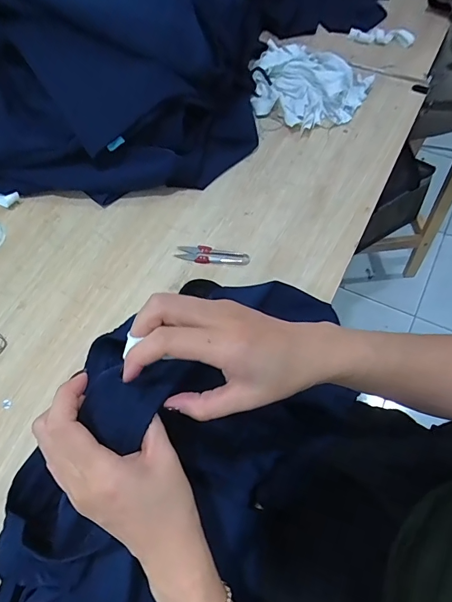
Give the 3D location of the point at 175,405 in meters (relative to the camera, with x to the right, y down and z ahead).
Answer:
(-0.036, 0.074, 0.263)

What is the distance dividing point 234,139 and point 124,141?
18.1 cm

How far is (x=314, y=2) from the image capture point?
885 millimetres

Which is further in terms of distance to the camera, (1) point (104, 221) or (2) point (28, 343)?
(1) point (104, 221)

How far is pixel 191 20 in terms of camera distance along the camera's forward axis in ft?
1.878

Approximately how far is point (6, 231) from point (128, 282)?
0.693 ft

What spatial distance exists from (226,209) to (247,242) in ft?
0.240

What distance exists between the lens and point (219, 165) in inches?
25.89

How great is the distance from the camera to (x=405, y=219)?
3.183 ft

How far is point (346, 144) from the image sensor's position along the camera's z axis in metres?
0.698

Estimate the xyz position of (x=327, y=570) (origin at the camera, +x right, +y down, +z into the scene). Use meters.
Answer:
(0.099, 0.268, 0.372)

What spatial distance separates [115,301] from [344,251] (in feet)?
1.060

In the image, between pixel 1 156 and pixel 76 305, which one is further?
pixel 1 156

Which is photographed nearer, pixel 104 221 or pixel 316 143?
pixel 104 221

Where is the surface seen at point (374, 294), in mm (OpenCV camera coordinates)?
(508, -8, 1463)

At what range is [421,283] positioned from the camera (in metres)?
1.470

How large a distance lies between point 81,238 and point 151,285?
14.0cm

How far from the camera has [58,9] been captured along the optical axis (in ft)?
1.827

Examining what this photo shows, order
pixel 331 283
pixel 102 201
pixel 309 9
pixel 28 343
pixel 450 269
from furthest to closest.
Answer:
pixel 450 269, pixel 309 9, pixel 102 201, pixel 331 283, pixel 28 343

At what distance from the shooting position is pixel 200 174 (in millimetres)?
637

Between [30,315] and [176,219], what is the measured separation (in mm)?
253

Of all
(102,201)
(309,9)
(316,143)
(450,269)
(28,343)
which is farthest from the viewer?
(450,269)

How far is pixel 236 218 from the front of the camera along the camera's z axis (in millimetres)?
610
